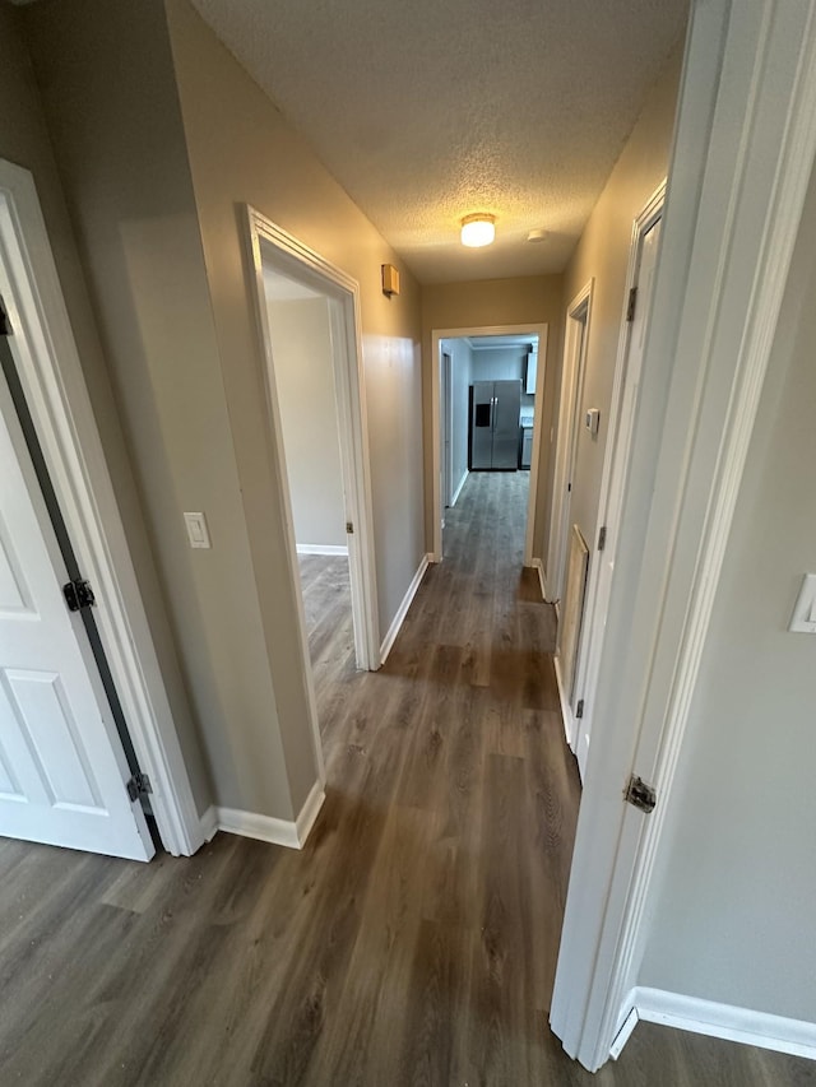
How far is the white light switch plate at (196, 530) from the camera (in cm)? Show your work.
Endpoints: (192, 512), (201, 548)
Actual span ≈ 10.9 cm
Span in pixels = √((201 − 192)² + (548 − 512)²) = 37 px
Focal length ≈ 430 px
Distance = focal length × actual span ÷ span in pixels = 430 × 10.9 ÷ 37 = 126.7 cm
